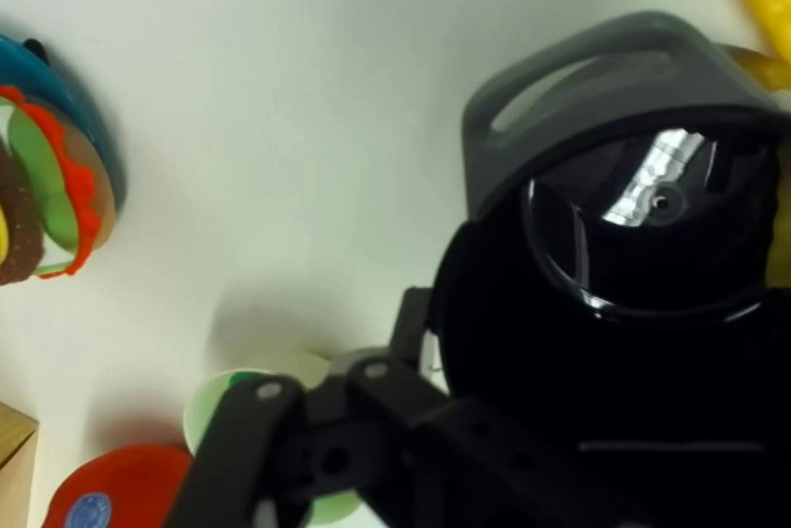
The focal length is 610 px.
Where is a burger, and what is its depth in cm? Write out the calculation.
Location: (27, 183)
Edge pixels: (29, 100), (29, 277)
Apparent span = 277 - 100 = 177 px
Physical span ≈ 6.3 cm
Depth = focal length · physical span / apparent span = 610 · 6.3 / 177 = 21.7 cm
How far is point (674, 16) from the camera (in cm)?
17.5
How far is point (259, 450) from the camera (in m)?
0.093
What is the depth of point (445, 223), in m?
0.226
